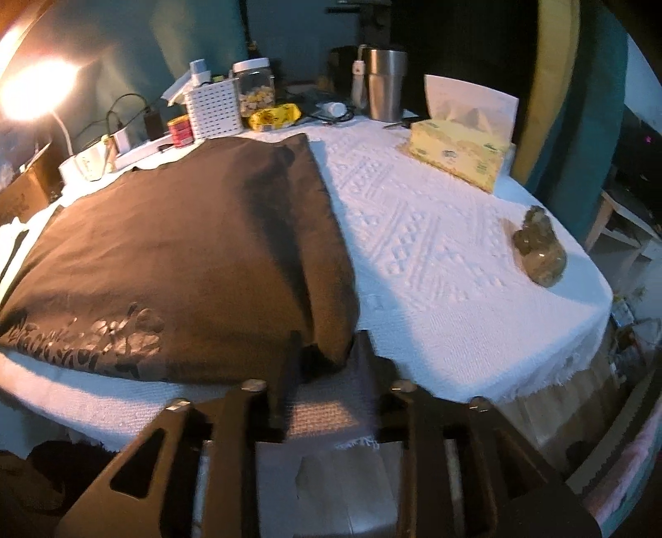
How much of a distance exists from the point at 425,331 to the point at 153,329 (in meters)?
0.17

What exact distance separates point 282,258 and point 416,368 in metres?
0.11

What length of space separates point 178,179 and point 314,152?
181 mm

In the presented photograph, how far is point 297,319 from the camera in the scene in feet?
0.44

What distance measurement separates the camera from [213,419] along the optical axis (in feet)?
0.21

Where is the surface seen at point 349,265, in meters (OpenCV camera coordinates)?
(0.013, -0.003, 0.162)

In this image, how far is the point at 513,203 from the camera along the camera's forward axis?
0.23 metres

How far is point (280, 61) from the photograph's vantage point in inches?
19.33

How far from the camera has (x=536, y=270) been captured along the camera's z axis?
149 mm

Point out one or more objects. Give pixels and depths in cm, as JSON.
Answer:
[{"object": "small figurine", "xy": [540, 253], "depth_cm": 14.7}]

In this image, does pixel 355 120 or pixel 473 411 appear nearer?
pixel 473 411

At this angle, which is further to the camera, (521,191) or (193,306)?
(521,191)

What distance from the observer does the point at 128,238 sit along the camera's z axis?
0.20 meters

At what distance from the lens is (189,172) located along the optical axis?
0.27 metres

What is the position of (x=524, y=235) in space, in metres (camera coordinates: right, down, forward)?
(0.168, -0.030, 0.170)

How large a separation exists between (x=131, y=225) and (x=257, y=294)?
19.2cm

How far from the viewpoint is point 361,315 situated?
0.491 ft

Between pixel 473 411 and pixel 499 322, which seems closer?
pixel 473 411
